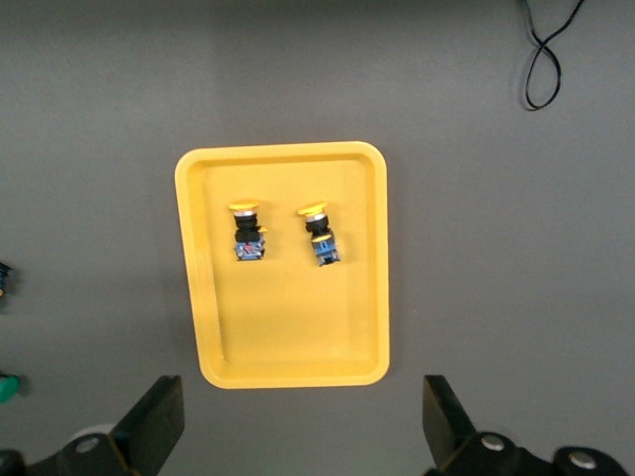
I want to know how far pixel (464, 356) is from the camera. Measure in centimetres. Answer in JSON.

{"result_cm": 58.5}

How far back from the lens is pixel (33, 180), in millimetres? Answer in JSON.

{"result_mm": 561}

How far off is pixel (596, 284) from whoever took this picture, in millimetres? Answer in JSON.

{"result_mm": 553}

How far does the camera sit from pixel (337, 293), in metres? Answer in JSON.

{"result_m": 0.572}

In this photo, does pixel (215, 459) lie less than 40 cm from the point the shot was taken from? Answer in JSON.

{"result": false}

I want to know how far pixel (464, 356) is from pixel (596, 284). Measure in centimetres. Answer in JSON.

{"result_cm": 20.4}

